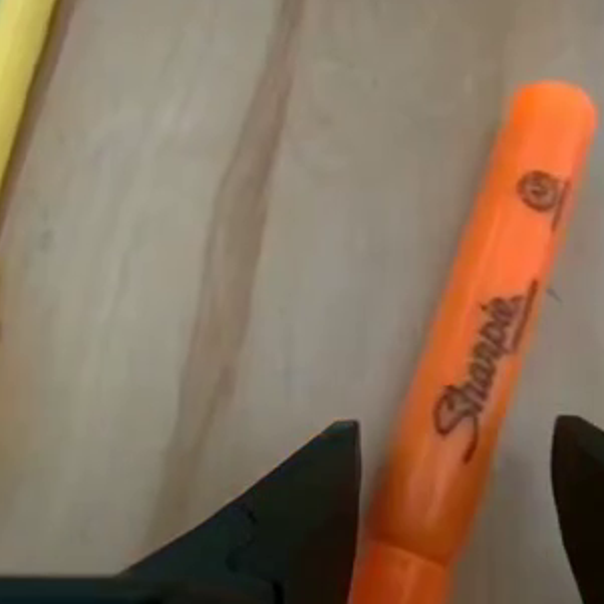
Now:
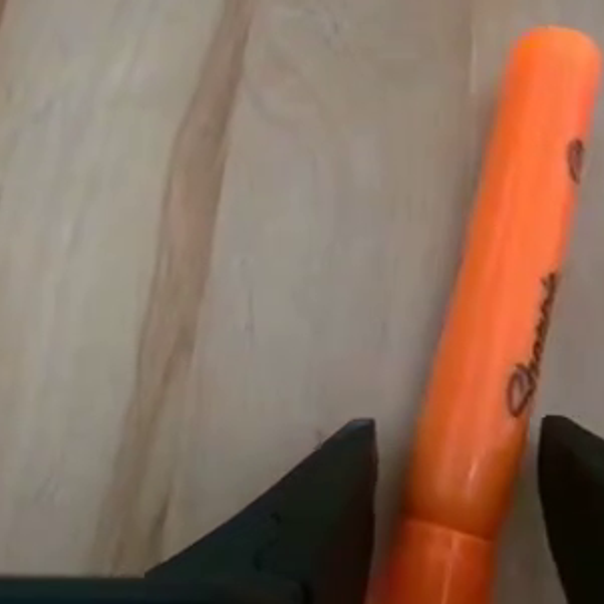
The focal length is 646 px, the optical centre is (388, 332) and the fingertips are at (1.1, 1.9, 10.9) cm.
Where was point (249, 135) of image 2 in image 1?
[289, 186]
